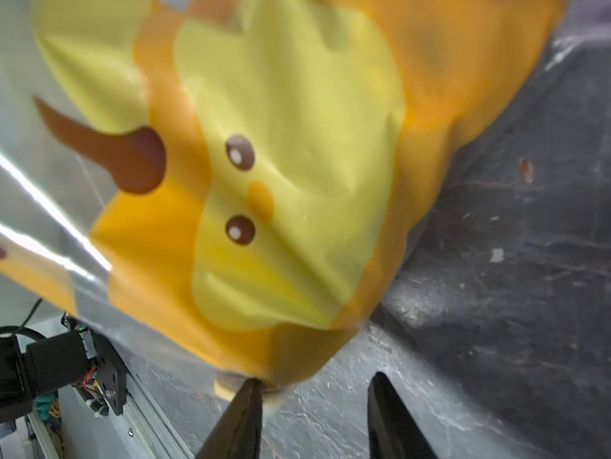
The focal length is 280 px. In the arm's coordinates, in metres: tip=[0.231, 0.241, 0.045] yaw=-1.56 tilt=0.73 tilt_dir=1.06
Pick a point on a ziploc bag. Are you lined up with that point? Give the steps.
Ziploc bag: at (190, 164)
Where the gripper would land, going straight down: (364, 354)
Gap right in the image ≈ -0.005 m
Gap up in the image ≈ 0.069 m
Image right, in the arm's axes = (cos(yaw), sin(yaw)) = (cos(-1.56), sin(-1.56)) = (0.011, -1.000)
Image up, in the arm's axes = (-sin(yaw), cos(yaw)) = (1.000, 0.011)
Move = gap right × image right + gap up × image up = -0.005 × (0.011, -1.000) + 0.069 × (1.000, 0.011) = (0.069, 0.006) m
Target = tip + move = (0.231, 0.241) + (0.069, 0.006) = (0.300, 0.247) m
Length of the move = √(0.069² + 0.006²) = 0.069 m
Lined up (within 0.02 m)? 0.069 ≥ 0.02, so no
